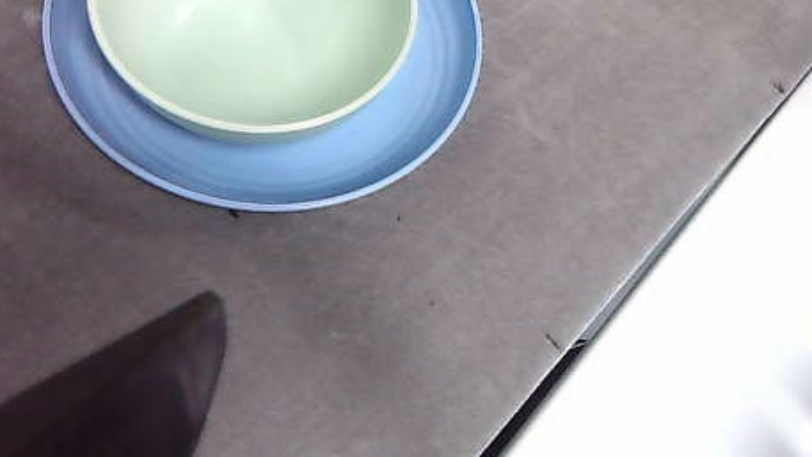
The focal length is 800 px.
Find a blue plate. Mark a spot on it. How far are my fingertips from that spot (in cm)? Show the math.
Where the fingertips would meet: at (533, 310), depth ≈ 12.3 cm
Blue plate: at (365, 152), depth ≈ 39.0 cm
Ahead = object depth − fingertip depth = 39.0 − 12.3 = 26.7 cm
Right of the fingertips ≈ -7.9 cm
Down from the fingertips ≈ -1.2 cm
Total distance = √(ahead² + right² + down²) = √(26.7² + (-7.9)² + (-1.2)²) = 27.9 cm
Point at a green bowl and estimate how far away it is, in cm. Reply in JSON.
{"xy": [254, 4], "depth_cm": 41.0}
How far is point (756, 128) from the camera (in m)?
0.473
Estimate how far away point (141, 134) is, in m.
0.361
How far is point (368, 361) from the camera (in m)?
0.353
